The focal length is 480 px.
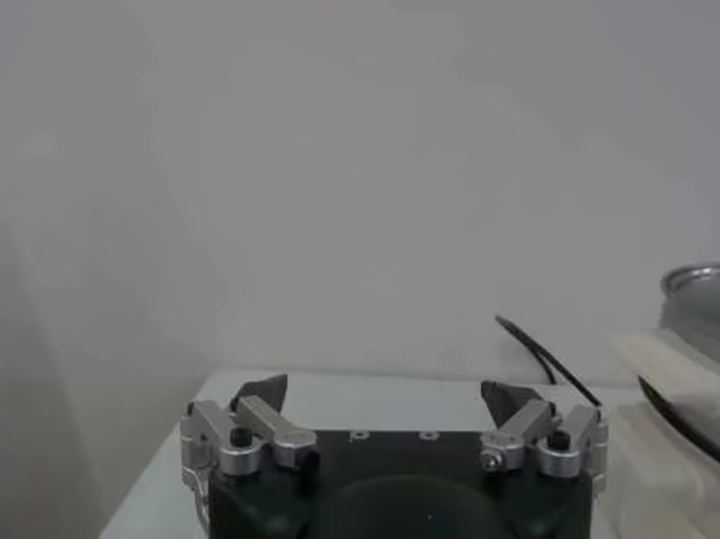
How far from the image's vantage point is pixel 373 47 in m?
0.521

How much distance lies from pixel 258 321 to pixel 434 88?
0.354m

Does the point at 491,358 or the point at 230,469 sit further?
the point at 491,358

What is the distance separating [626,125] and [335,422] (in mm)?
464

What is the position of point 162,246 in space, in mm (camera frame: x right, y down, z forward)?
(-247, -28, 599)

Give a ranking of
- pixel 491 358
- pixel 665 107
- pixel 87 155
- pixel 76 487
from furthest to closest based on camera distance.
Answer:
pixel 76 487, pixel 491 358, pixel 87 155, pixel 665 107

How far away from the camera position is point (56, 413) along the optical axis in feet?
2.179

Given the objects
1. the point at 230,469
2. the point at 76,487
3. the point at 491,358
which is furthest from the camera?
the point at 76,487

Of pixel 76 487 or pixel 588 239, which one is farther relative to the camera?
pixel 76 487

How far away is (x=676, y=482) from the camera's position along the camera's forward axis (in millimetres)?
287

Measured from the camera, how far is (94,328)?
630mm

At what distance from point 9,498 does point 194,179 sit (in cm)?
56.5

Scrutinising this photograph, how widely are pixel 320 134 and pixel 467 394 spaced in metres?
0.367

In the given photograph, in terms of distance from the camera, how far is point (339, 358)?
638mm

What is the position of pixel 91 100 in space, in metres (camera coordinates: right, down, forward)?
(-0.306, -0.193, 0.547)

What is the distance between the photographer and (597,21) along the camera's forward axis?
50.2cm

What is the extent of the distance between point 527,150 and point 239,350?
43.4 centimetres

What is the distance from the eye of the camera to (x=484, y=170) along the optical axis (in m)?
0.556

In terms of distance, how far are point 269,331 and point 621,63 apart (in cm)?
51.2

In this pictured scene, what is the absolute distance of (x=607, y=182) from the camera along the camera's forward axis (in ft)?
1.814

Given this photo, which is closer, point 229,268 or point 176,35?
point 176,35

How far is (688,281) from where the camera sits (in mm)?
371

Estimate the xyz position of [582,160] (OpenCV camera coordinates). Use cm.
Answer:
(25.3, -12.4, 54.6)
